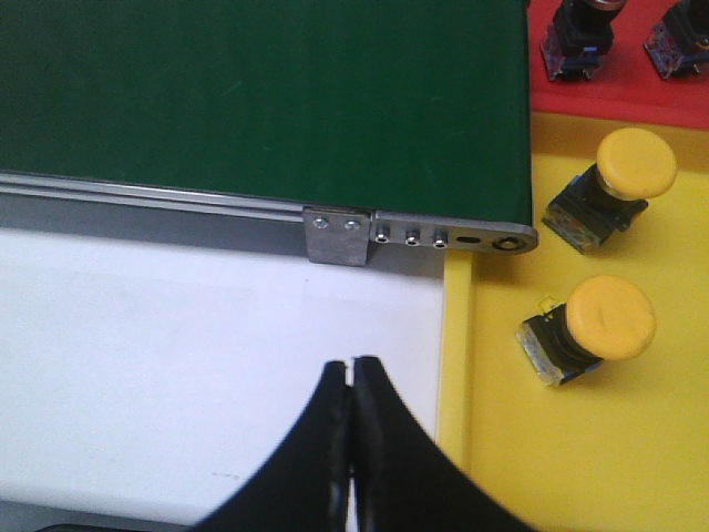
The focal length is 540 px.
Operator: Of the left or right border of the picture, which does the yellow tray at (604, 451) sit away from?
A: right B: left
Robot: B
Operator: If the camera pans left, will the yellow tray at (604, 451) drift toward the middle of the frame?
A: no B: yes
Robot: A
